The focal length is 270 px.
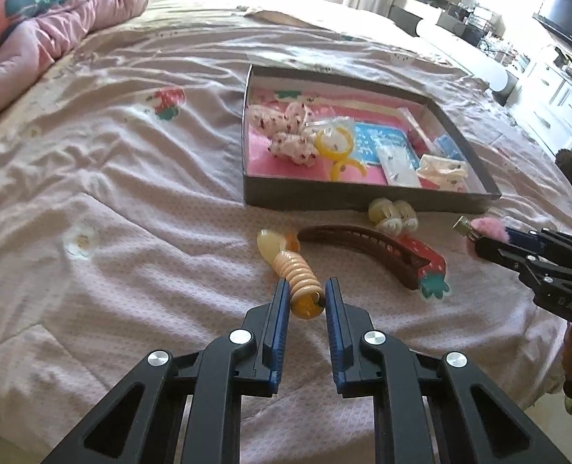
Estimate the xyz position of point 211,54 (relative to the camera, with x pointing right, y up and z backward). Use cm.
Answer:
(-14.3, 32.1, -39.7)

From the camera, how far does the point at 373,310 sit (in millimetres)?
181

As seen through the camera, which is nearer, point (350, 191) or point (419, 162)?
point (350, 191)

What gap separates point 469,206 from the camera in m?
0.25

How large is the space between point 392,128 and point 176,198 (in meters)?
0.30

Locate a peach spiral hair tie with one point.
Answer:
(296, 267)

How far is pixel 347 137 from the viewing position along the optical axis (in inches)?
9.71

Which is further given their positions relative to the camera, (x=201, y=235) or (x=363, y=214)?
(x=363, y=214)

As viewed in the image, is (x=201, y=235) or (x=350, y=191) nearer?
(x=201, y=235)

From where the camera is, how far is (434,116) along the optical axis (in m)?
0.36

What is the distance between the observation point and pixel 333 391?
0.14m

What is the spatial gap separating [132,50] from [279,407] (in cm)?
64.2

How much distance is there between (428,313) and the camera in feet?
0.60

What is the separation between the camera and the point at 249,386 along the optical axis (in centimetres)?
6.4

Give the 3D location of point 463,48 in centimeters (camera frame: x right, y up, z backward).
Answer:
(120.9, 128.3, -122.1)

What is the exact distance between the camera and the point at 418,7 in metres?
1.53

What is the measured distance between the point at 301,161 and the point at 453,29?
7.673 feet

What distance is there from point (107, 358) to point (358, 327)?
0.15 metres
